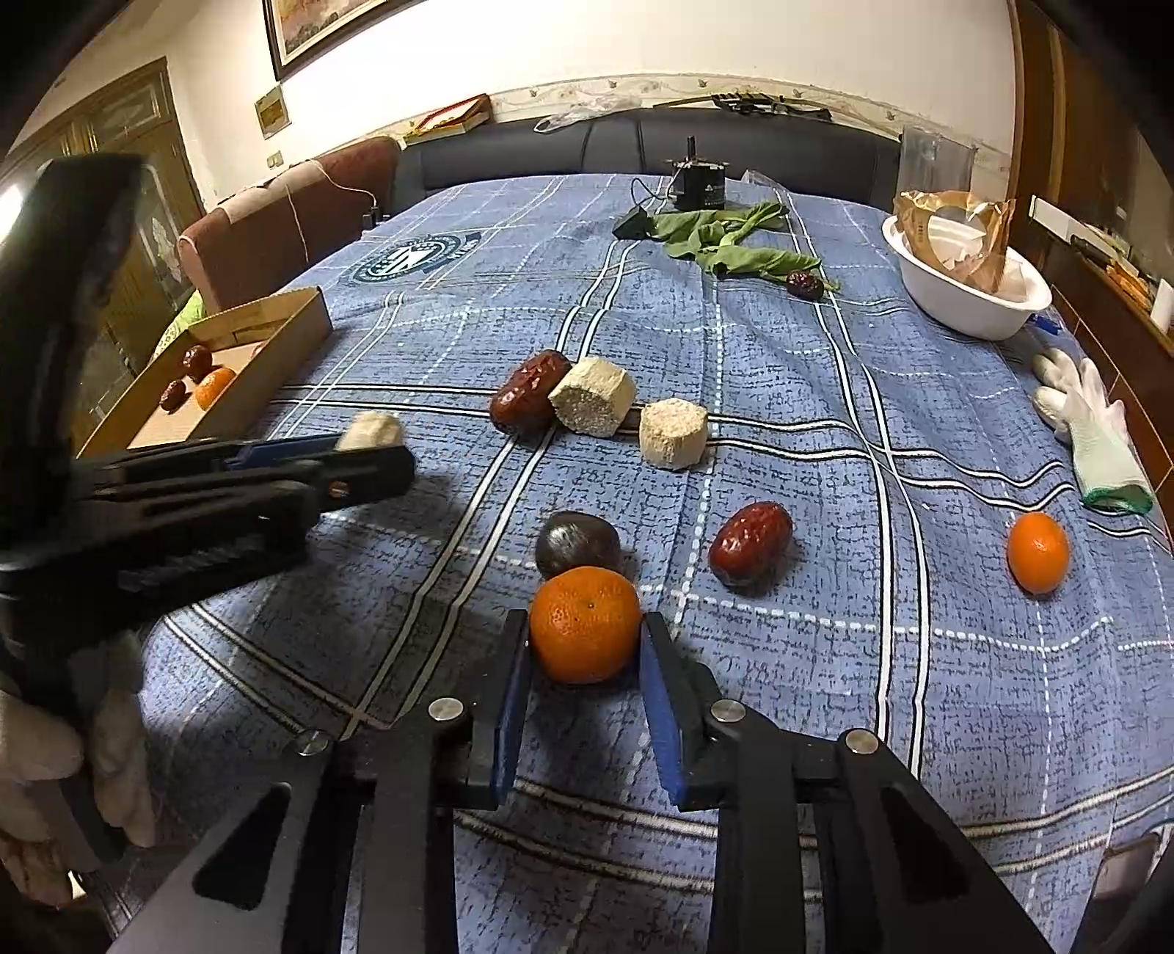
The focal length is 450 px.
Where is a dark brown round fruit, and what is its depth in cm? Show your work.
Position in the image: (577, 543)
Opposite edges: (534, 547), (620, 538)
Span in pixels = sqrt((620 - 534)**2 + (547 - 538)**2) = 86 px
Physical span ~ 2.7 cm
Distance = focal length * physical span / span in pixels = 450 * 2.7 / 86 = 14.1 cm
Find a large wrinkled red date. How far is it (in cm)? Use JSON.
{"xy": [529, 392], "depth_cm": 17.9}
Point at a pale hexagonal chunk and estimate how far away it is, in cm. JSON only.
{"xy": [593, 408], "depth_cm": 17.6}
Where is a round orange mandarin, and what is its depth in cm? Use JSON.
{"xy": [585, 624], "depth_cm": 10.7}
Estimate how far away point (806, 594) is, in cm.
13.1
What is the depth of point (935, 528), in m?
0.137
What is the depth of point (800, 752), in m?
0.064
